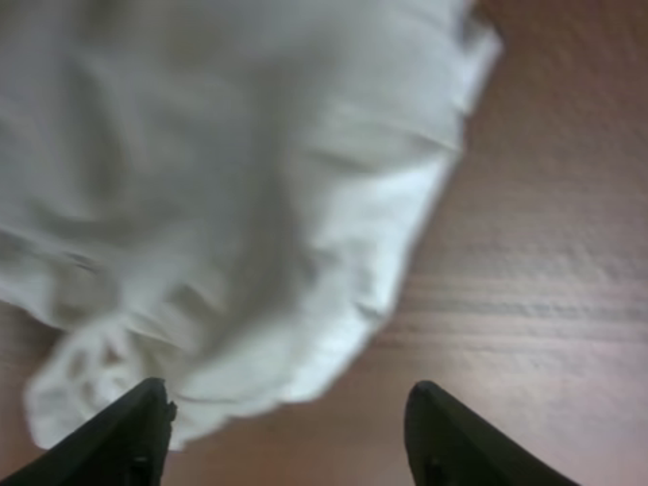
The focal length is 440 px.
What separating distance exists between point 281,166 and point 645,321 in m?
0.165

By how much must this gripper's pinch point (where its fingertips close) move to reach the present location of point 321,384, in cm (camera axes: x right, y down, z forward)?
(0.7, 2.7, 9.8)

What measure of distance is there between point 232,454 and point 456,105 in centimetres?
18.8

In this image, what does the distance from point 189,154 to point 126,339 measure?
0.266ft

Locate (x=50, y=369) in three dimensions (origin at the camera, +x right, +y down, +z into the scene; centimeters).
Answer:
(-11.9, 5.5, 18.0)

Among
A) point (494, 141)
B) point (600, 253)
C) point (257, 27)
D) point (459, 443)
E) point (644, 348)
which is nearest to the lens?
point (459, 443)

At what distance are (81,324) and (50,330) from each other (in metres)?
0.026

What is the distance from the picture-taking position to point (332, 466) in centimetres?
22.2

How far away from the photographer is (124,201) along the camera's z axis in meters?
0.155

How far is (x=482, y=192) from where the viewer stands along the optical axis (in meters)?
0.166

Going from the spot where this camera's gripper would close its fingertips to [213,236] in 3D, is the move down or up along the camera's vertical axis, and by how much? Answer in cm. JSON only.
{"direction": "up", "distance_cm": 3.7}

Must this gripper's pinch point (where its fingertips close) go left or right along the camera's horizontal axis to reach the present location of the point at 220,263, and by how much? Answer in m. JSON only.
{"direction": "left", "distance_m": 0.031}

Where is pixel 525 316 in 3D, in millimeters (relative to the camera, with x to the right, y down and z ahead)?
(83, 31, 189)

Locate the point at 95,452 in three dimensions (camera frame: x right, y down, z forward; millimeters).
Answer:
(-32, 30, 59)

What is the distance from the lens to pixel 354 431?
21.2cm

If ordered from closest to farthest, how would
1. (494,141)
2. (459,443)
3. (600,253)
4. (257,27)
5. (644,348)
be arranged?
1. (459,443)
2. (257,27)
3. (494,141)
4. (600,253)
5. (644,348)

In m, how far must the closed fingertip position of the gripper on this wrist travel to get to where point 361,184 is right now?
0.080

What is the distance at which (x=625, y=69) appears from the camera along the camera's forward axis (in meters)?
0.151

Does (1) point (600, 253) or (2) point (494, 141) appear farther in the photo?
(1) point (600, 253)

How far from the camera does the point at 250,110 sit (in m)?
0.144

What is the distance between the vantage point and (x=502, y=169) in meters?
0.163

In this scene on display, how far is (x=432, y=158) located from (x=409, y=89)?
25mm

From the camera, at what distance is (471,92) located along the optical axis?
15.0cm

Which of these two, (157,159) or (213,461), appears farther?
(213,461)

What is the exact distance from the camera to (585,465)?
8.94 inches

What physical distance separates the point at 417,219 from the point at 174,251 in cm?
9.2

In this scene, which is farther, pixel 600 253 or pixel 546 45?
pixel 600 253
